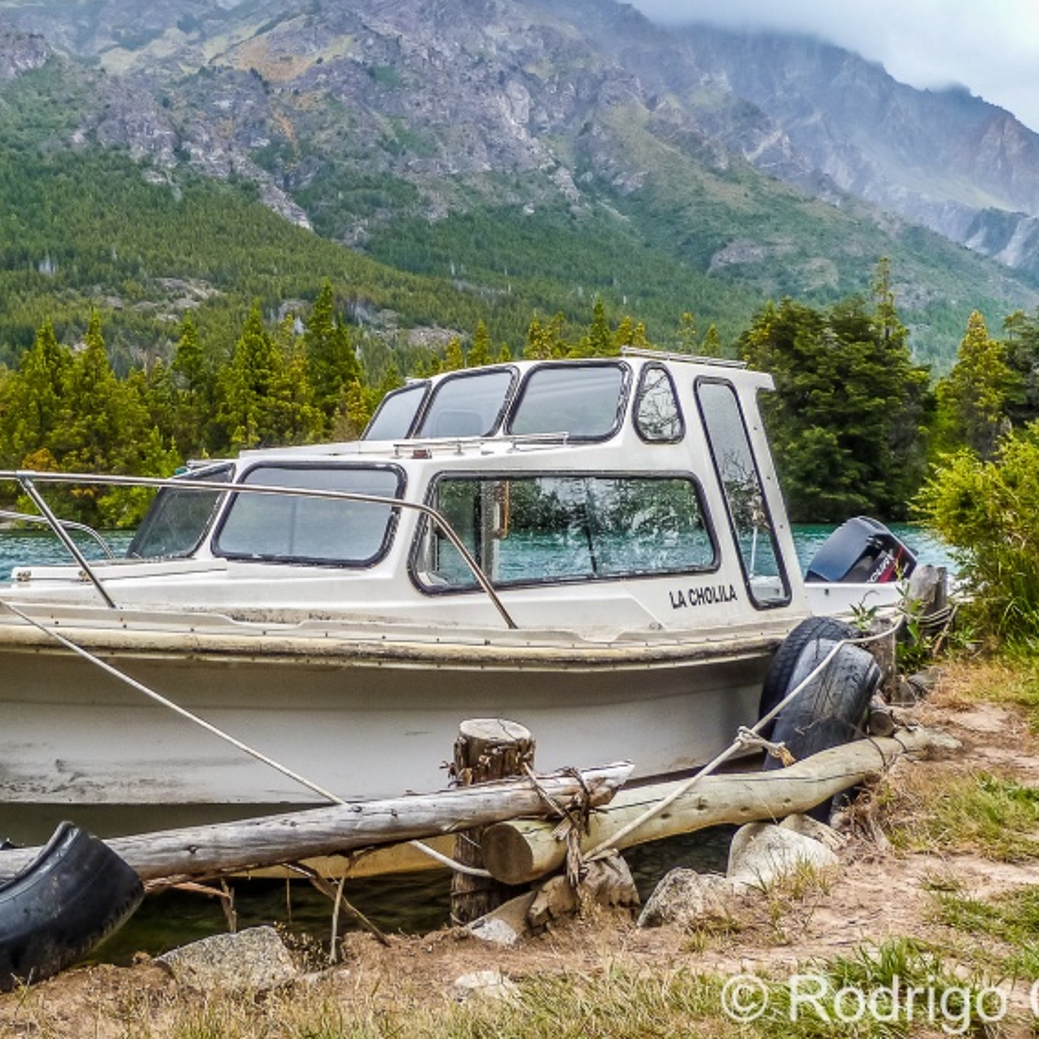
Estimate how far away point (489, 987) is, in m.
3.85
